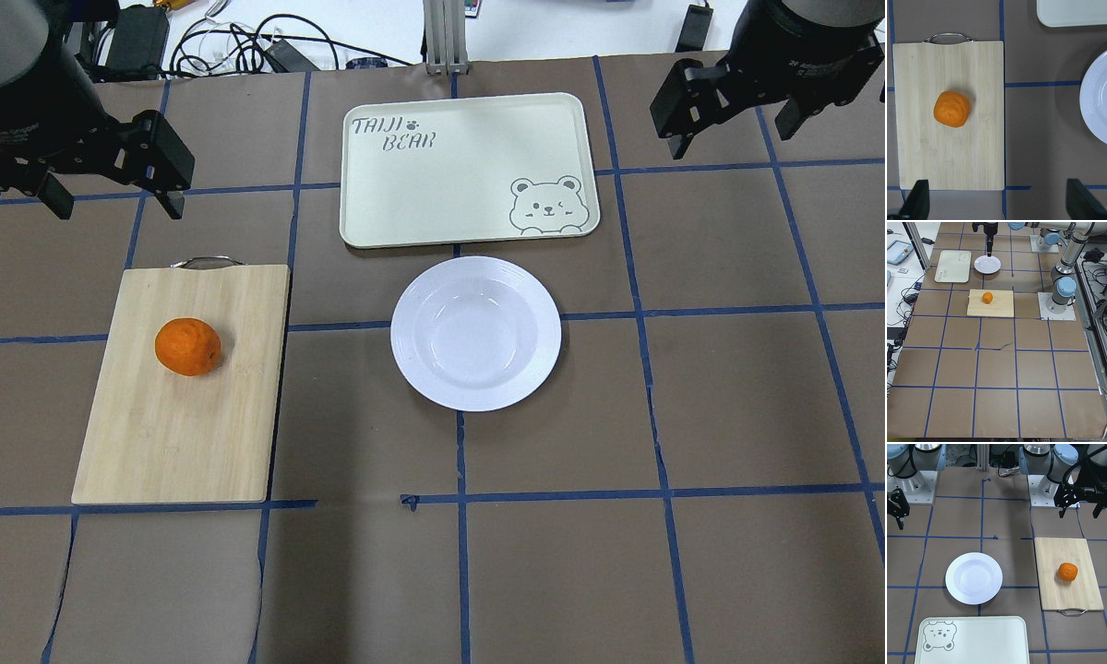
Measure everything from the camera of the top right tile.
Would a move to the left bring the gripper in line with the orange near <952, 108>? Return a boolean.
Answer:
true
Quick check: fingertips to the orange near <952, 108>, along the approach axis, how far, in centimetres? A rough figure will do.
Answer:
27 centimetres
